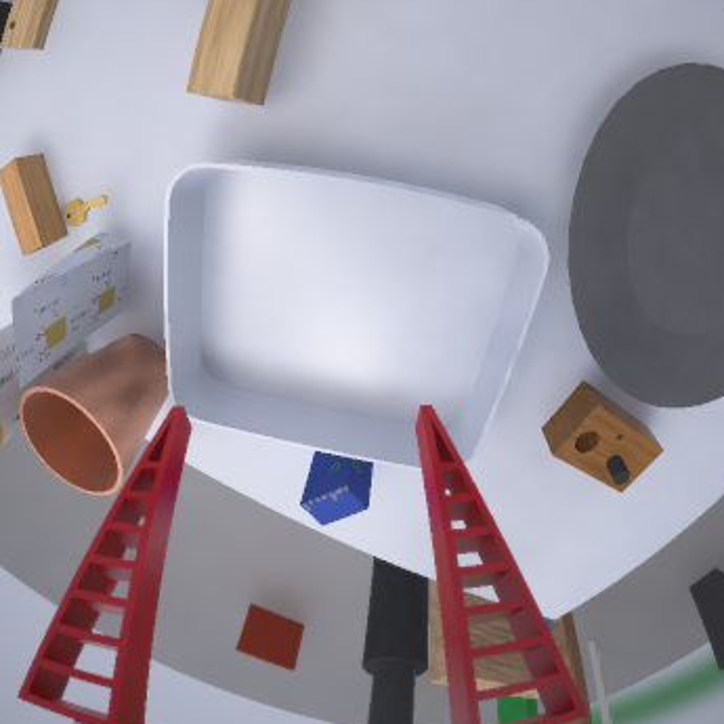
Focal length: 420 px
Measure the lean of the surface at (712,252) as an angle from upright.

90°

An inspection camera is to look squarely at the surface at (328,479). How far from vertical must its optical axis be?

90°

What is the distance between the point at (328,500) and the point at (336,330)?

103 millimeters

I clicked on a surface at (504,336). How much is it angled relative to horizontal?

89°

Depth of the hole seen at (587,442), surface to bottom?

14 millimeters

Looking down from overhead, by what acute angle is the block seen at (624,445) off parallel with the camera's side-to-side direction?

28°

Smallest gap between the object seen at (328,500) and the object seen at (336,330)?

9 millimeters

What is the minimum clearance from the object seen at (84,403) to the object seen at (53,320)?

6 millimeters

